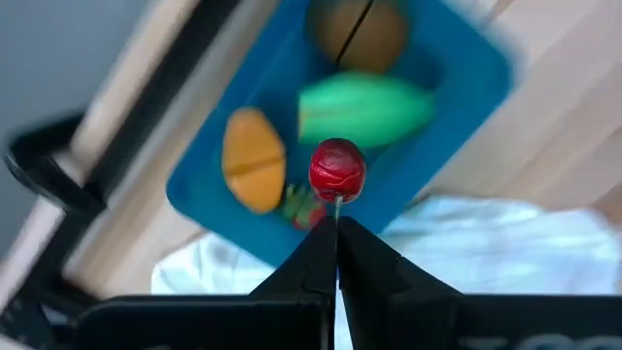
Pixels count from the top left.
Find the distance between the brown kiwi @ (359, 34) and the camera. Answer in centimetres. 17.7 centimetres
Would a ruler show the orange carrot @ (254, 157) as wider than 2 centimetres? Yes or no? yes
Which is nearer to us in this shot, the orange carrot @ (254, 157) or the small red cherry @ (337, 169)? the small red cherry
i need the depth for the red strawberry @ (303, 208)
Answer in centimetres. 24.0 centimetres
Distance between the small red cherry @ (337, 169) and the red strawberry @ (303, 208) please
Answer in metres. 0.135 metres
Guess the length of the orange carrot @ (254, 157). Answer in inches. 2.9 inches
